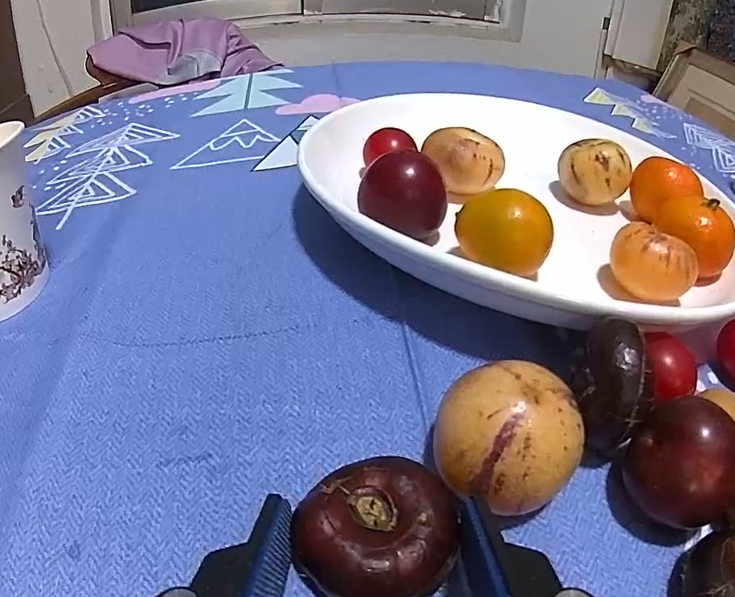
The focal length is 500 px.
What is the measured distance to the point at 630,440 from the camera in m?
0.128

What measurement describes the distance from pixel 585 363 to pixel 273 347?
108 mm

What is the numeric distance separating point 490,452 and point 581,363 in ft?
0.152

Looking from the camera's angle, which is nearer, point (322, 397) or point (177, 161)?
point (322, 397)

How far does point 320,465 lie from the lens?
14.1 centimetres

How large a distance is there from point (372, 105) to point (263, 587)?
0.290m

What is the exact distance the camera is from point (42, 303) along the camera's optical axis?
0.202 metres

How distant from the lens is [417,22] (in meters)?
1.225

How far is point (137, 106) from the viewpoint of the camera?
44.3cm

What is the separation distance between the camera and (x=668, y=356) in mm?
148

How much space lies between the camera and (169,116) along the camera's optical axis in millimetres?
410

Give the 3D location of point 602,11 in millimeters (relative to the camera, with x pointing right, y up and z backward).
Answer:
(699, 923, -1214)

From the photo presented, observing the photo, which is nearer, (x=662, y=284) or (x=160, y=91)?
(x=662, y=284)

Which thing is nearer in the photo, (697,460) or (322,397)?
(697,460)

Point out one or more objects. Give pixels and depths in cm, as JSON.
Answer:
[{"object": "blue-clothed bench", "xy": [140, 405], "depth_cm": 15.6}]

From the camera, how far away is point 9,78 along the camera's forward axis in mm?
929

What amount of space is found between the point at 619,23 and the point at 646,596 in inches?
64.21

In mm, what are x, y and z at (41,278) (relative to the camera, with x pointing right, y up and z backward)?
(-163, 18, -210)
